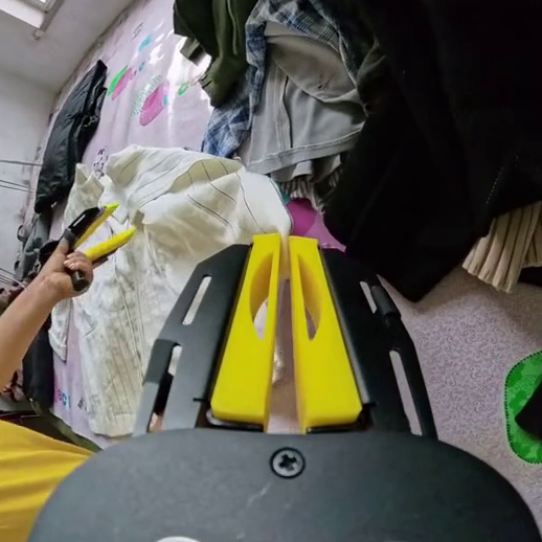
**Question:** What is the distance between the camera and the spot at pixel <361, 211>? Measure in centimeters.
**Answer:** 25.2cm

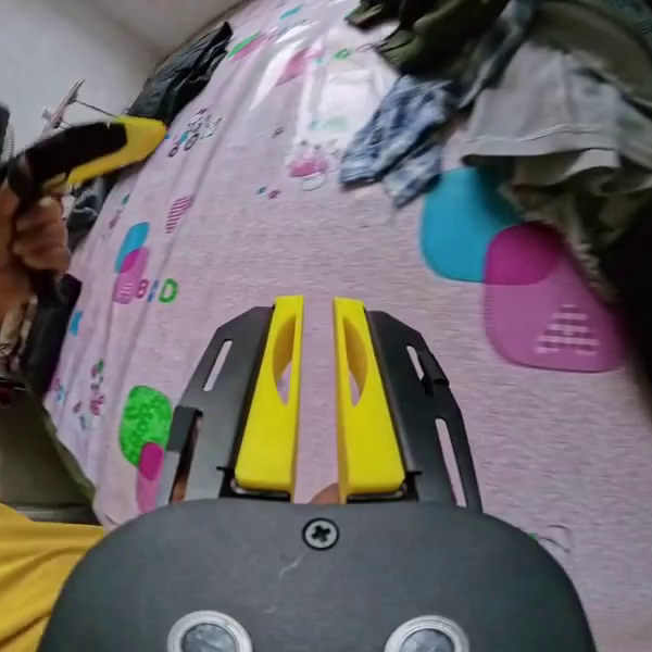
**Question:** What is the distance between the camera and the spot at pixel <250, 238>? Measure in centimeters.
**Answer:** 33.9cm

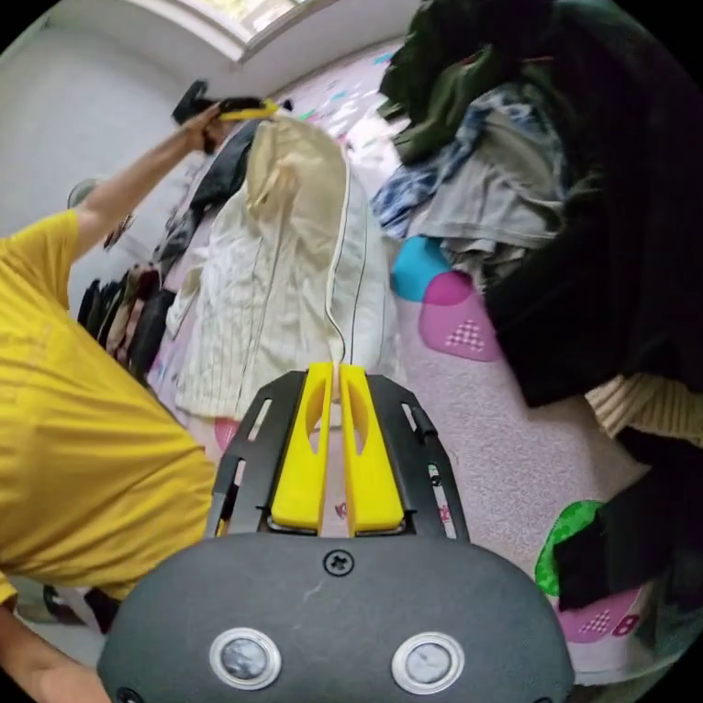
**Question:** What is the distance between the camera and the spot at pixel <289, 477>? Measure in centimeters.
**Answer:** 6.5cm

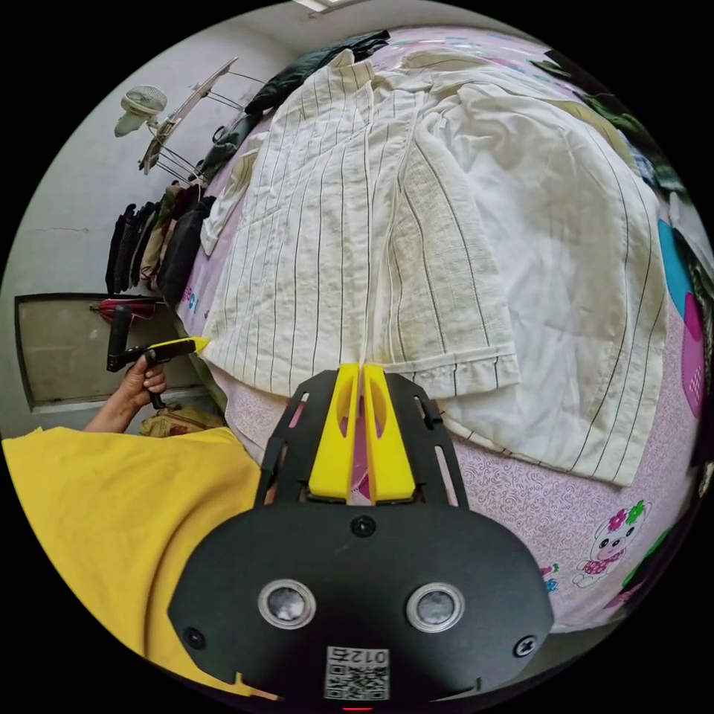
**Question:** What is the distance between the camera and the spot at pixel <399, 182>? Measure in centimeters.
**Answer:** 14.4cm

